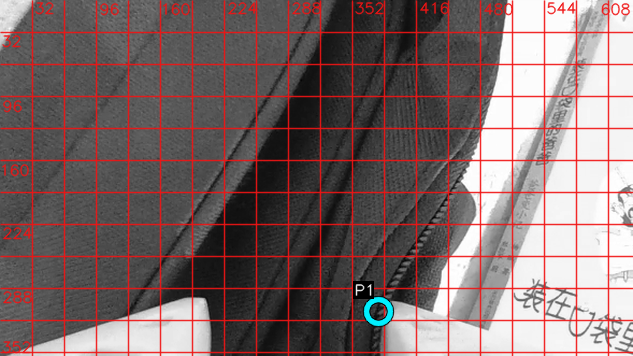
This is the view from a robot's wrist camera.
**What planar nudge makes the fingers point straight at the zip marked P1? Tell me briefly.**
1.8 cm to the right and 0.7 cm up, then it's aligned.

